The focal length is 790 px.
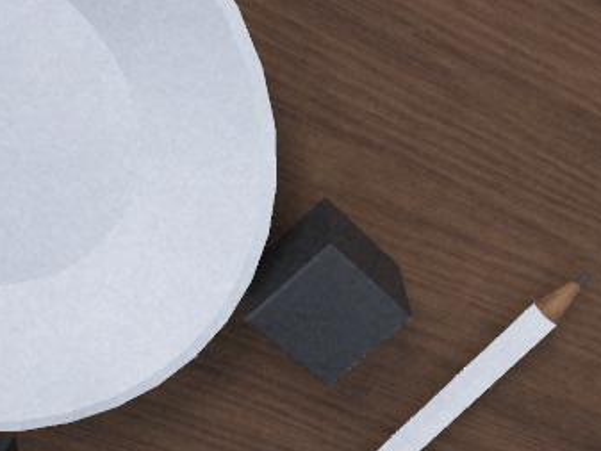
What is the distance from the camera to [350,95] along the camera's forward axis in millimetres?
189

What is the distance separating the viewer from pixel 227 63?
0.17 meters

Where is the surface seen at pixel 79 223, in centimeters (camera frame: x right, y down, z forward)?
(-5.4, 0.0, 19.8)

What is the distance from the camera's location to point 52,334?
0.20 meters

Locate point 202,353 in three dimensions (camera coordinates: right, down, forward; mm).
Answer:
(-27, 35, 219)

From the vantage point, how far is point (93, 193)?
0.19m

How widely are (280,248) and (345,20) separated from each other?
57mm

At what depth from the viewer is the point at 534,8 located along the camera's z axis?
0.592 ft

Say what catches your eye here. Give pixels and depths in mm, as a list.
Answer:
- pencil (443,409): 218 mm
- block (327,293): 180 mm

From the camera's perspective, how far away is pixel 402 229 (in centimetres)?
20.4

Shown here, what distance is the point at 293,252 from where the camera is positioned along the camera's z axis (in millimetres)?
189

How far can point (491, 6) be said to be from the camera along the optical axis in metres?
0.18
